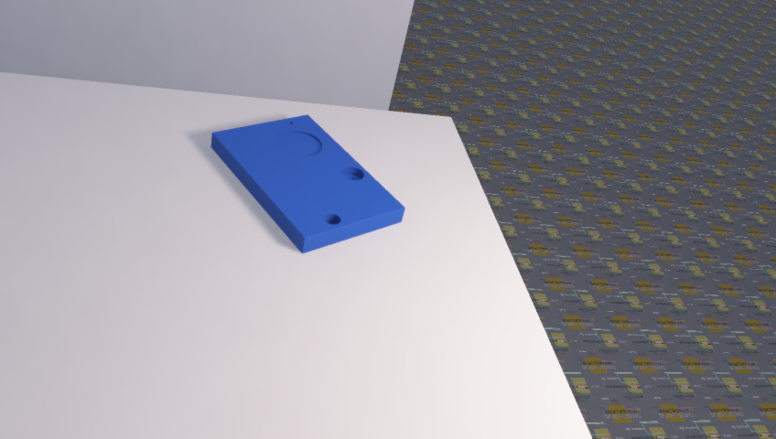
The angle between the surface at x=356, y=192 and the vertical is 90 degrees.
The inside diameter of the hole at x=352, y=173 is 1.0 inches.
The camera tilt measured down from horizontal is 37 degrees.
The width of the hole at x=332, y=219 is 0.6 inches.
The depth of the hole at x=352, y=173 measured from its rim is 0.4 inches.
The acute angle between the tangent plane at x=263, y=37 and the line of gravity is 0 degrees.
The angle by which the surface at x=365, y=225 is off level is 89 degrees.
